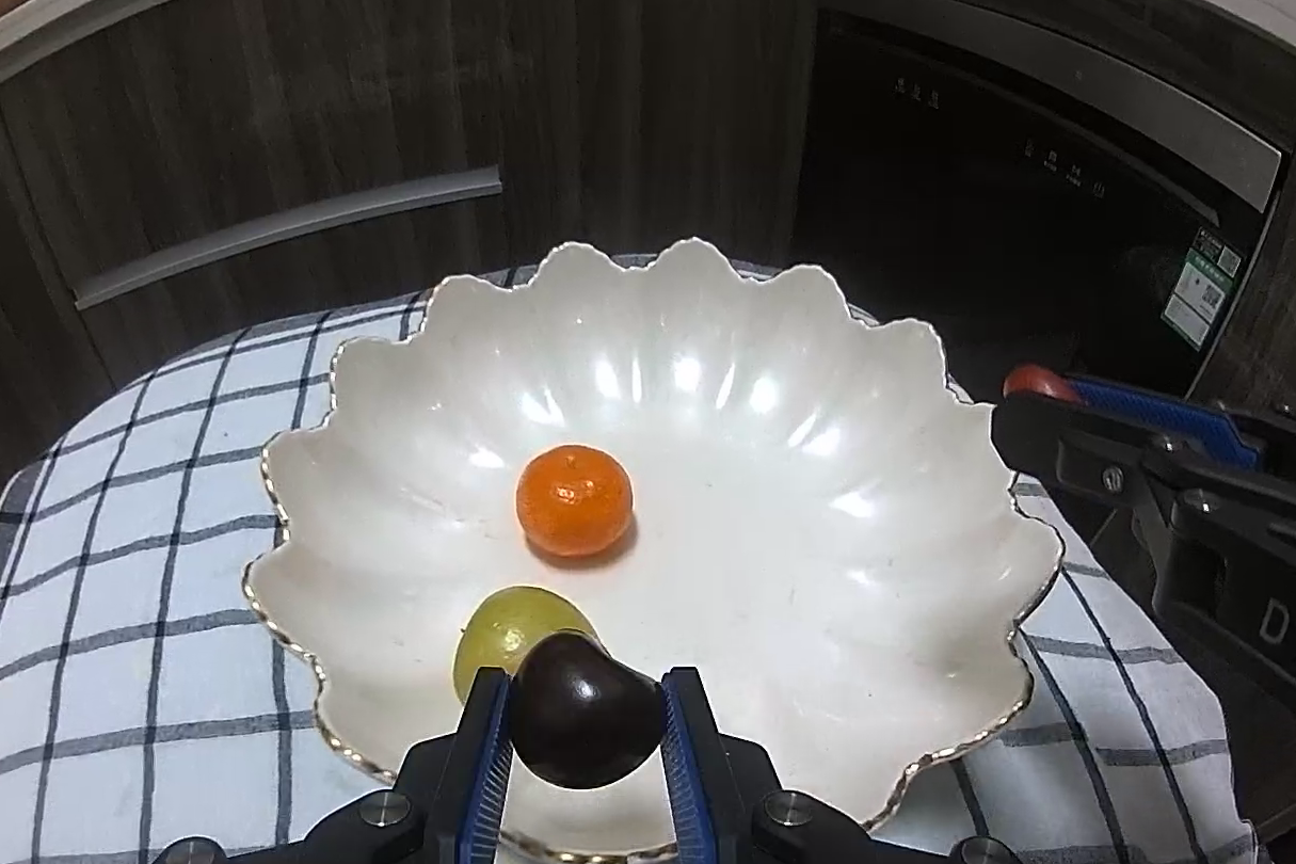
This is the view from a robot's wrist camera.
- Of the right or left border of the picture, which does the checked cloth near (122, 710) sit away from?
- Right
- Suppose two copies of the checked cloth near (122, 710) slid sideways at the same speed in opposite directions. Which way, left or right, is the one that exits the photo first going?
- Left
